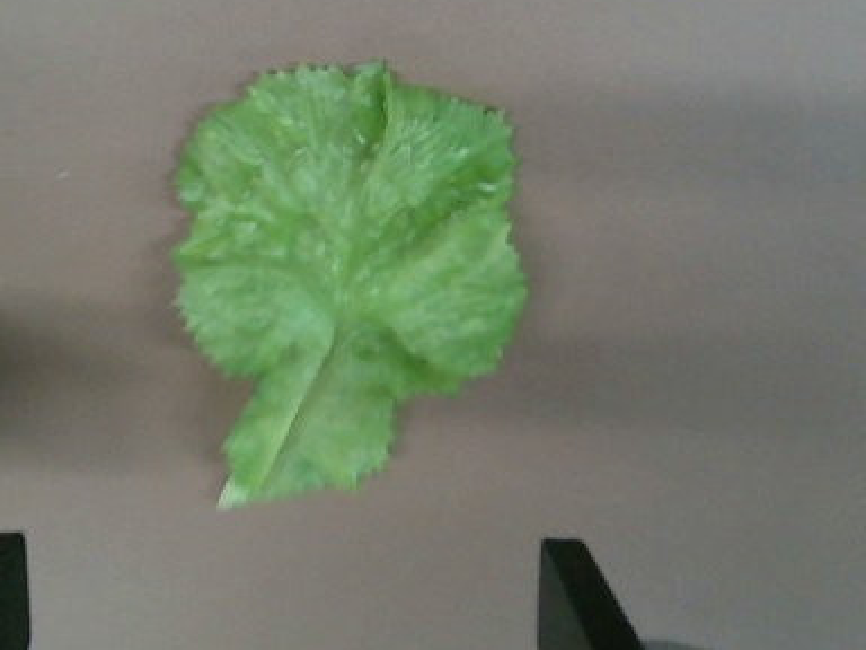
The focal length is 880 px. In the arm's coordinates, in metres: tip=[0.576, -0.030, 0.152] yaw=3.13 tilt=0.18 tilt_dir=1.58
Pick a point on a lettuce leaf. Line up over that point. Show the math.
Lettuce leaf: pixel (346, 258)
Where the gripper would land: (309, 310)
Error right in the image ~ 0.012 m
Error up in the image ~ 0.017 m
Image right, in the arm's axes = (cos(yaw), sin(yaw)) = (cos(3.13), sin(3.13)) = (-1.000, 0.012)
Image up, in the arm's axes = (-sin(yaw), cos(yaw)) = (-0.012, -1.000)
Move = error right * image right + error up * image up = 0.012 * (-1.000, 0.012) + 0.017 * (-0.012, -1.000) = (-0.012, -0.017) m
New position = tip + move = (0.576, -0.030) + (-0.012, -0.017) = (0.564, -0.047) m
Distance to move = sqrt((-0.012)**2 + (-0.017)**2) = 0.021 m
Lined up before moving (within 0.02 m)? 0.021 >= 0.02, so no
